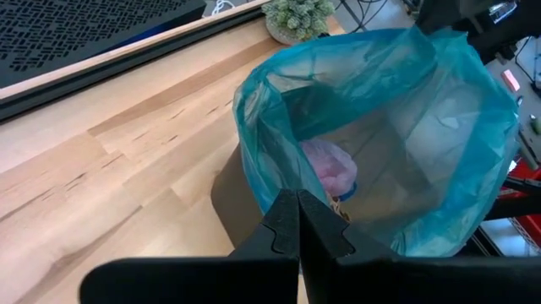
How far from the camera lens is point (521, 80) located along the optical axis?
40.73 inches

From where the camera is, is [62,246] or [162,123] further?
[162,123]

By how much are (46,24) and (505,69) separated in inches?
55.18

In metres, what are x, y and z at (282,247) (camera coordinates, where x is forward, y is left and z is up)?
(0.061, -0.002, -0.021)

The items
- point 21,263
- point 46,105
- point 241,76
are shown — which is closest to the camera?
point 21,263

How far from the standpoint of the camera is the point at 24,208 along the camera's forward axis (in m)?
0.32

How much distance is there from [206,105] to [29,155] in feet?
0.84

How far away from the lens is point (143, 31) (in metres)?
0.70

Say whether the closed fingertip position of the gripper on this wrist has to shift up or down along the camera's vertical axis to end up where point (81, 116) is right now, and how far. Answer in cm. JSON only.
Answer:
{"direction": "up", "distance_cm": 7.2}

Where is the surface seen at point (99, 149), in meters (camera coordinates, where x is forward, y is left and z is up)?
(0.378, 0.242, 0.007)

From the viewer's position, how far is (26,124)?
346mm

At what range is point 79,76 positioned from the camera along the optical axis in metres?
0.39

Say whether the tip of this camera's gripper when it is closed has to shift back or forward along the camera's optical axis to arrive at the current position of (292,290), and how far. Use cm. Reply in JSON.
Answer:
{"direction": "back", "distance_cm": 7.4}

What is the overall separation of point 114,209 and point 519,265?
0.41m

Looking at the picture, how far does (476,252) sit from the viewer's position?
74.9cm

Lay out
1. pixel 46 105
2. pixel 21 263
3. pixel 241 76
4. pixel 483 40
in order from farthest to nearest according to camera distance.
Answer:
pixel 483 40
pixel 241 76
pixel 46 105
pixel 21 263

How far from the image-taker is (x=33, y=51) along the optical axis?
553 mm

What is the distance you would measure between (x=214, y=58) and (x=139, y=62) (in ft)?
0.47

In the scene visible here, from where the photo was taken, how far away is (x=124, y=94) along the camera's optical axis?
0.42 metres

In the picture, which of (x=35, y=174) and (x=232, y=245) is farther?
(x=232, y=245)

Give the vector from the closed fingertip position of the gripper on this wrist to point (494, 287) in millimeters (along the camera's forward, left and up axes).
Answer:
(-73, -20, 1)

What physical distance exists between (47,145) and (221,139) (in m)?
0.24

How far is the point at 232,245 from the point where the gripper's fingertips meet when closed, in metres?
0.35

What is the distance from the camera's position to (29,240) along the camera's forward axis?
31.0 centimetres

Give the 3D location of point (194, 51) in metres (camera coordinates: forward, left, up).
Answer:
(0.516, 0.147, 0.195)

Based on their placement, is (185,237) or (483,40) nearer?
(185,237)

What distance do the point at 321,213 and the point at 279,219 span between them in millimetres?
14
